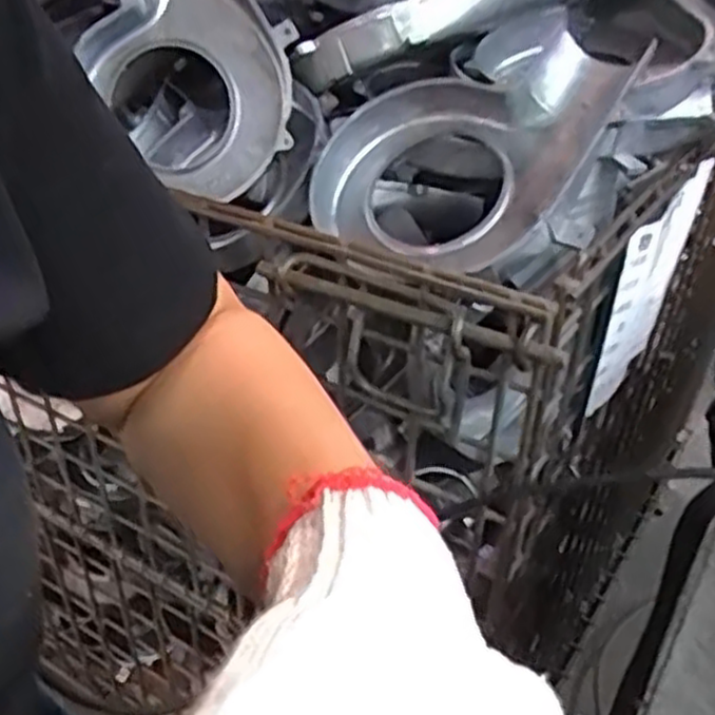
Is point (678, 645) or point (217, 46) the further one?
point (217, 46)

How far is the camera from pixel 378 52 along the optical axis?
0.54 meters

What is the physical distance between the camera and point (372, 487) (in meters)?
0.21

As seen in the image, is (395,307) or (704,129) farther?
(704,129)

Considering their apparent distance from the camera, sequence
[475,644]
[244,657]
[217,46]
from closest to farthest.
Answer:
1. [244,657]
2. [475,644]
3. [217,46]

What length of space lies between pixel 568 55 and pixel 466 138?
80 mm

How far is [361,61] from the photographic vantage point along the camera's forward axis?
550 mm

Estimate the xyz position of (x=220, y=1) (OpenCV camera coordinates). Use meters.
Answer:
(-0.091, -0.238, 0.549)

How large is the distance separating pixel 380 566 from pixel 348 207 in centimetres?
34.8

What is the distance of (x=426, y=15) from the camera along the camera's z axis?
1.757ft

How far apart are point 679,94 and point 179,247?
0.38 meters

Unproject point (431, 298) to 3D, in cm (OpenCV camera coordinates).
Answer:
(3.9, -3.1, 43.0)

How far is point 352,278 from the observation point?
17.99 inches

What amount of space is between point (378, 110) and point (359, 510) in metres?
0.38

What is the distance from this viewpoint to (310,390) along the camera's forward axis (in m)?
0.30

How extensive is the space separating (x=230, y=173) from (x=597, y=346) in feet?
0.93

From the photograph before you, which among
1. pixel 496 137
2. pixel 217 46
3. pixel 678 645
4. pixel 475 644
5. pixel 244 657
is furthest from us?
pixel 217 46

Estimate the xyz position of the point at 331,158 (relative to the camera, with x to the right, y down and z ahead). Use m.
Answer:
(-0.017, -0.128, 0.525)

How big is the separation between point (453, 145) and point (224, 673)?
0.44m

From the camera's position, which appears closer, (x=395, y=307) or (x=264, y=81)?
(x=395, y=307)

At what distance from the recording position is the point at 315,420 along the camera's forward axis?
0.900 ft

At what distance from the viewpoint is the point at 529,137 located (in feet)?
1.65

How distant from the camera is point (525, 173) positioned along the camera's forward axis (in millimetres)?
493
